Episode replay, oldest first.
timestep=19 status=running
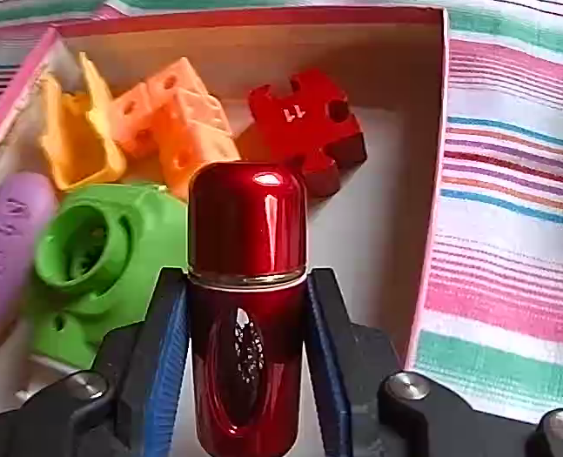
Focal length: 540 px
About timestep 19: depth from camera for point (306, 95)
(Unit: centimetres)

18.7 cm

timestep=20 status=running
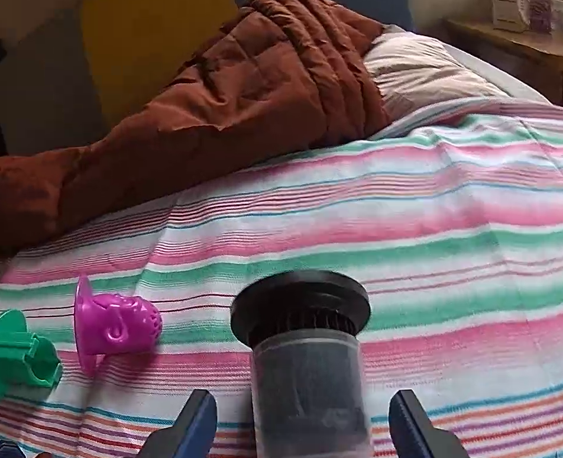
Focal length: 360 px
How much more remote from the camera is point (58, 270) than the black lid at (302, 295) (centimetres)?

15.3 cm

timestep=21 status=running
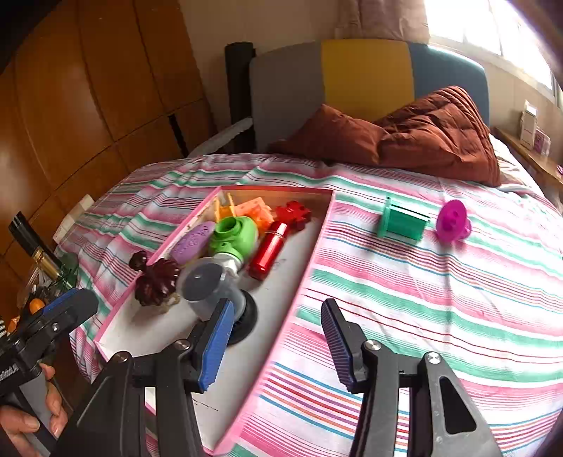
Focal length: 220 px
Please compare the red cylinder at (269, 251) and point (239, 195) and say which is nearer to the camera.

The red cylinder at (269, 251)

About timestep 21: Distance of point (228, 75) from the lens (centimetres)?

91.6 cm

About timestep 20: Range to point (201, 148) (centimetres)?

30.8 cm

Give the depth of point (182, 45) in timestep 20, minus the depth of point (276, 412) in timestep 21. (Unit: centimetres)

60.9 cm

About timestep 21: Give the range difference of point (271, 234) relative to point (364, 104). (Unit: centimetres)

-45.6 cm

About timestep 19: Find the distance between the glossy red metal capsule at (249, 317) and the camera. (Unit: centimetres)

11.1 cm

